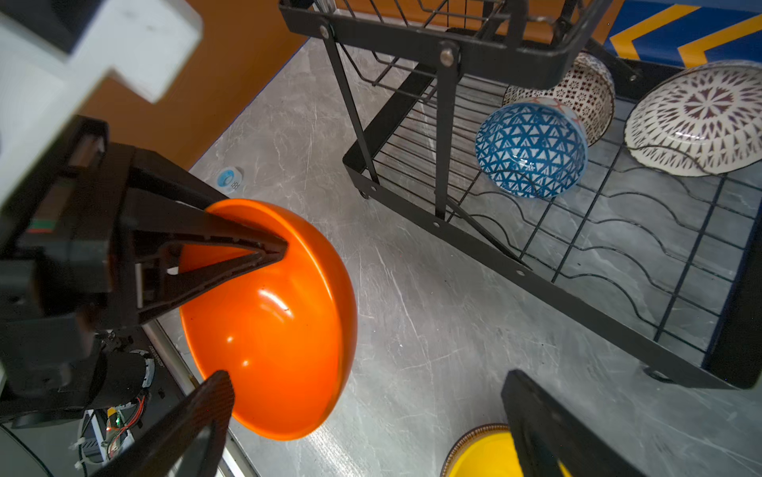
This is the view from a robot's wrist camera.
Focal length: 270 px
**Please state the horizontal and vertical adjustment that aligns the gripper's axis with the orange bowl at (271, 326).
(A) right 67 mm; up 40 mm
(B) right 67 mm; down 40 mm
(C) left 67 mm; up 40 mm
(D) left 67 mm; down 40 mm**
(D) left 67 mm; down 40 mm

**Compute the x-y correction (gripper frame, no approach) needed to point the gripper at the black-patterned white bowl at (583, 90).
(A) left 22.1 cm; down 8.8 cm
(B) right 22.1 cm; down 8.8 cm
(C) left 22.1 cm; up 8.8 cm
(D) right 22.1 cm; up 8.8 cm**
(D) right 22.1 cm; up 8.8 cm

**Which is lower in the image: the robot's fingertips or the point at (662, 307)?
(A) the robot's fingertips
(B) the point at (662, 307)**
(A) the robot's fingertips

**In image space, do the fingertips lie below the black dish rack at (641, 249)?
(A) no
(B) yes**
(B) yes

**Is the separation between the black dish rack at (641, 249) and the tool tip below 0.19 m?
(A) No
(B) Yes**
(A) No

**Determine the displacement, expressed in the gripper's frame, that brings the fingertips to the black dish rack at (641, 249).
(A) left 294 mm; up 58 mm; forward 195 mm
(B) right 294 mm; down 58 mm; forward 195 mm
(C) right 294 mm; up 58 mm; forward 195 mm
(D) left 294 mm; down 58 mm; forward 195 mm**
(B) right 294 mm; down 58 mm; forward 195 mm

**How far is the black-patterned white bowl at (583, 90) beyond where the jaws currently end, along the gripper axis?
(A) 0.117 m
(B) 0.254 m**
(B) 0.254 m

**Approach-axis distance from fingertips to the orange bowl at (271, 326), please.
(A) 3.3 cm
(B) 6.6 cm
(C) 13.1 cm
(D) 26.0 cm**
(B) 6.6 cm

